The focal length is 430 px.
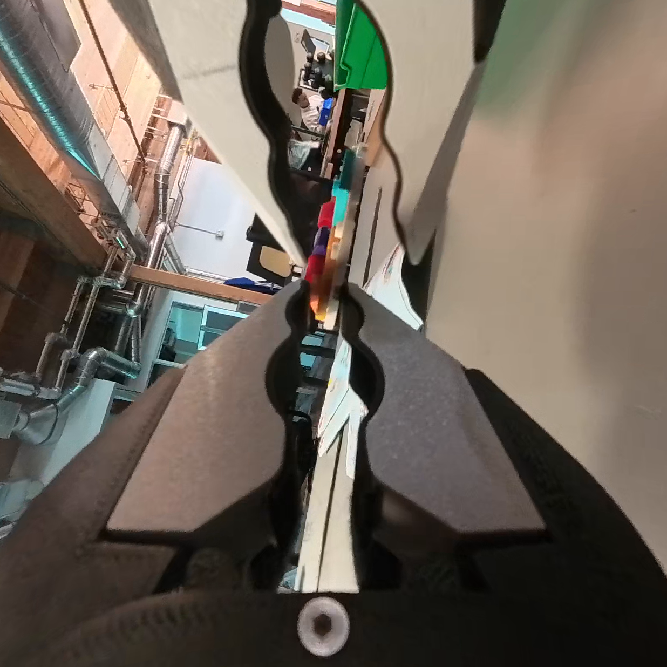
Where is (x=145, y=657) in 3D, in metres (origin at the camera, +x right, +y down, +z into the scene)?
(-0.020, 0.035, 0.048)

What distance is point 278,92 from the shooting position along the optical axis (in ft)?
0.455

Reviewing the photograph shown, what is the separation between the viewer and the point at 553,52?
21.8 centimetres

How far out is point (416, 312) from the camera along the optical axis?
0.345 metres

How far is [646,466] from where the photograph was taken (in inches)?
4.71

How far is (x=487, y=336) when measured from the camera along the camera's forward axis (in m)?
0.224

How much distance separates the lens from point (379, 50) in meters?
0.395

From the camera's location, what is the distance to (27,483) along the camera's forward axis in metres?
4.192

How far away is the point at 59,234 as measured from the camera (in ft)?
13.512

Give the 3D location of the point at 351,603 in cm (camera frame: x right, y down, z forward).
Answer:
(0.2, 3.2, 5.3)

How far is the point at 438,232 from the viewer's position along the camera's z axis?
0.335 m

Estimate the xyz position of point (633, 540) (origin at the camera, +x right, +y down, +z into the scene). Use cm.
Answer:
(4.4, 3.0, 6.4)
